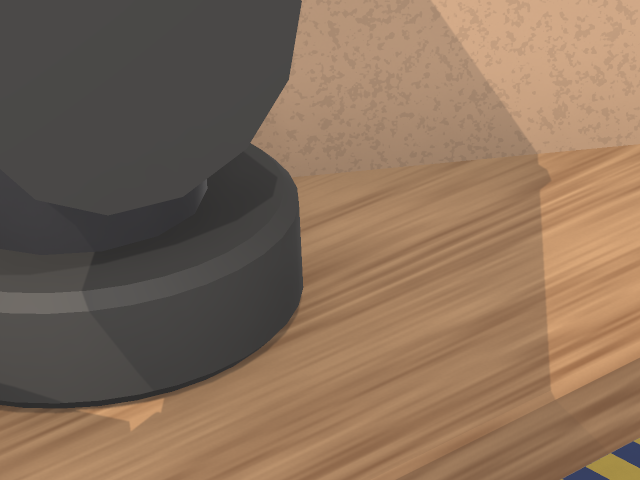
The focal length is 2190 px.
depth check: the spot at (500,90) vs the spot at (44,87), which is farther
the spot at (500,90)
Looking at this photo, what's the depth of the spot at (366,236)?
roughly 0.673 m
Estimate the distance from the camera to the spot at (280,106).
roughly 0.704 m
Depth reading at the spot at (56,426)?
roughly 0.579 m
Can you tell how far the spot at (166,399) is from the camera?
roughly 0.589 m
